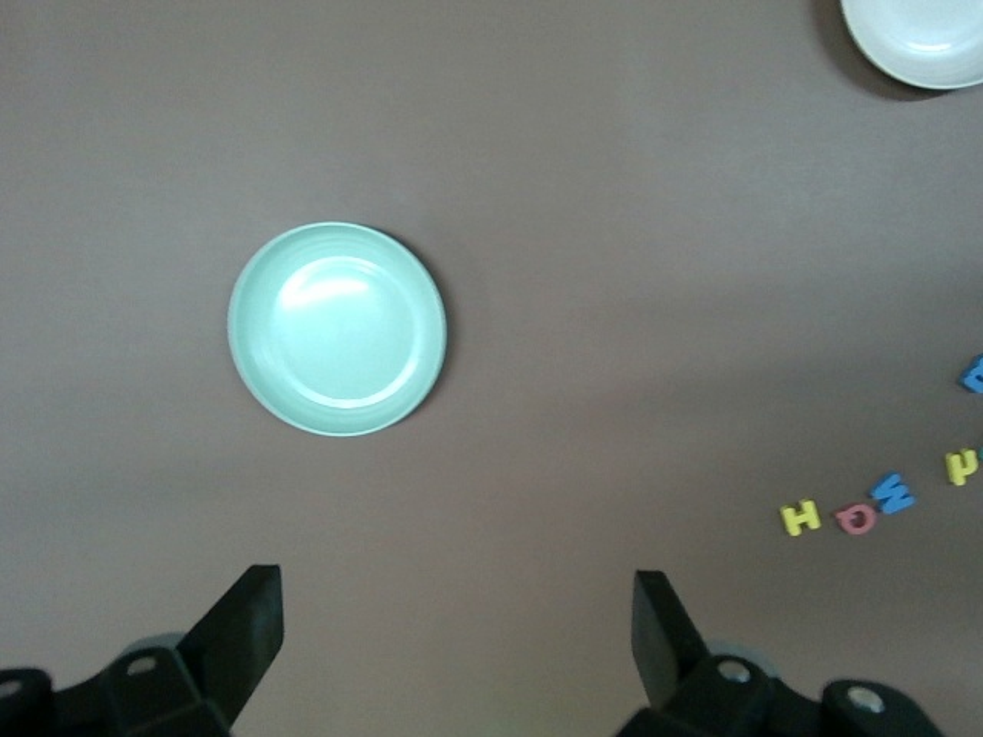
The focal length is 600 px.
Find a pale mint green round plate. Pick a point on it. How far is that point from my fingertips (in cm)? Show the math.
Where the fingertips would meet: at (458, 600), depth ≈ 16.4 cm
Pale mint green round plate: at (335, 310), depth ≈ 56.8 cm
Ahead = object depth - fingertip depth = 56.8 - 16.4 = 40.4 cm
Right of the fingertips ≈ -14.3 cm
Down from the fingertips ≈ -12.3 cm
Straight-line distance = √(ahead² + right² + down²) = √(40.4² + (-14.3)² + (-12.3)²) = 44.6 cm
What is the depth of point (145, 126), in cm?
54.4
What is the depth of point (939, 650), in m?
0.63
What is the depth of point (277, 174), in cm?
55.1
